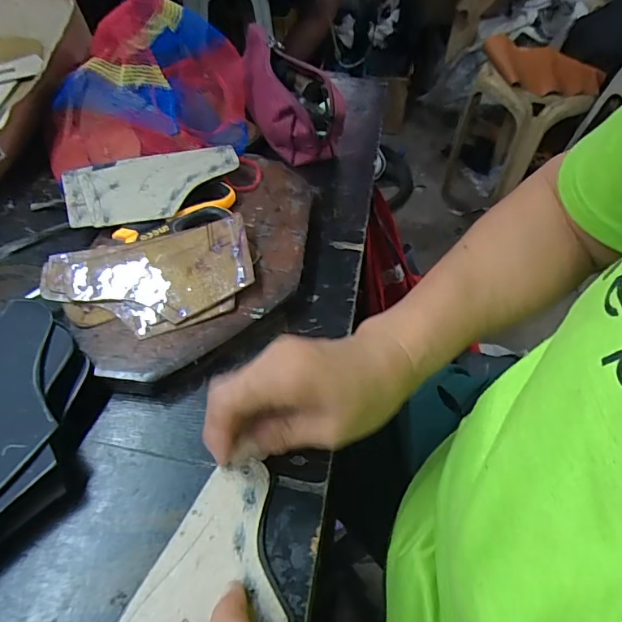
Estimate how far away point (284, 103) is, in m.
0.483
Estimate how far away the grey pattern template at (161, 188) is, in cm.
41.8
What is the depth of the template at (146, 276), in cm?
35.9
